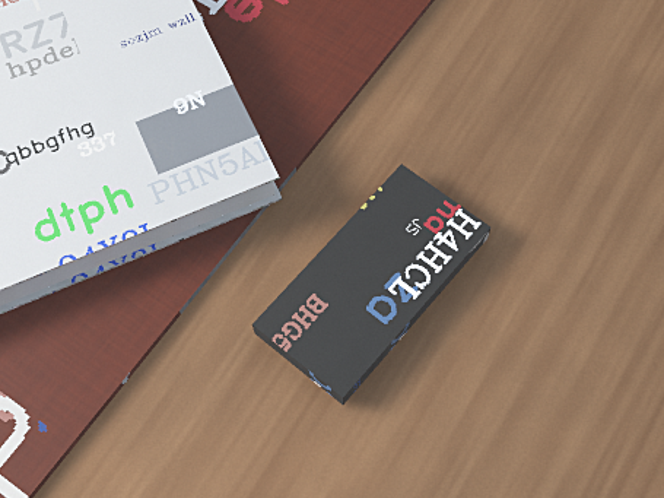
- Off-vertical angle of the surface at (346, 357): 90 deg
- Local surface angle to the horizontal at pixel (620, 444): 0 deg
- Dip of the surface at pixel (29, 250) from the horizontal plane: 0 deg
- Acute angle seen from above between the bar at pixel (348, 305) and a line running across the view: 50 deg
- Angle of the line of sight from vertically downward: 26 deg
